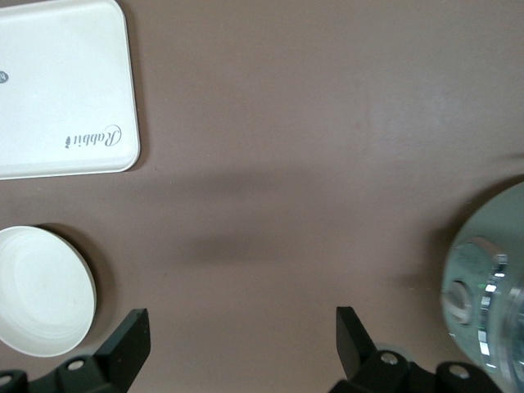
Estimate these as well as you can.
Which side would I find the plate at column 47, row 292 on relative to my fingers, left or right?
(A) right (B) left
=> B
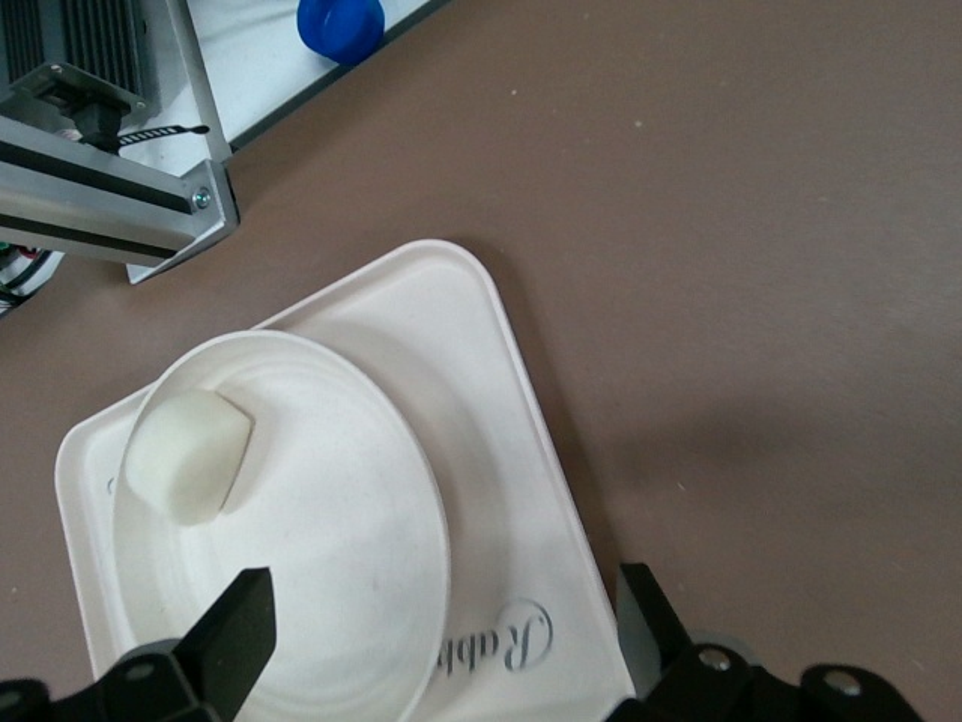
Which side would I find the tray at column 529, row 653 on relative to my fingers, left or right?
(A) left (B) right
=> B
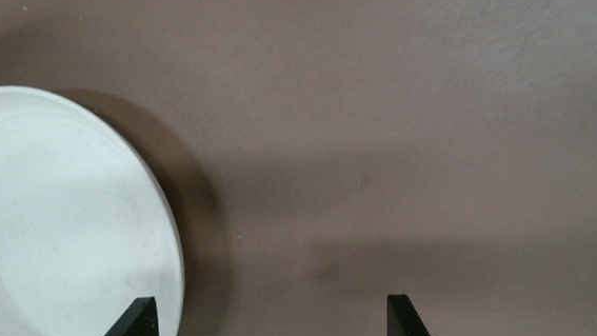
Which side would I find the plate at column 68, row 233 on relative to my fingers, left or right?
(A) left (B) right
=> A
